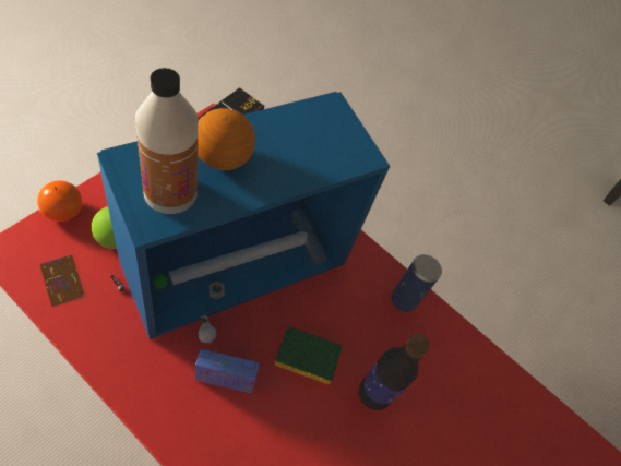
Input: Tell me: the can at (416, 283) or the bottle at (393, 373), which is nearer the camera?
Output: bottle
Input: If I'm looking through this camera, how far away is the bulb at (206, 331)? Answer in centimeters.
Output: 97.7
Input: How far away from the viewer does the spot at pixel (288, 255) sit? Answer in centimeters.
Output: 109.9
Input: Where along the depth axis is the spot at pixel (277, 284), counting from the camera? Answer in centimeters.
Output: 106.4
Input: Find the depth of the spot at pixel (283, 207). Answer in centimeters.
Output: 115.3
Input: i need the depth for the spot at pixel (12, 176)
Answer in centimeters.
Output: 199.7
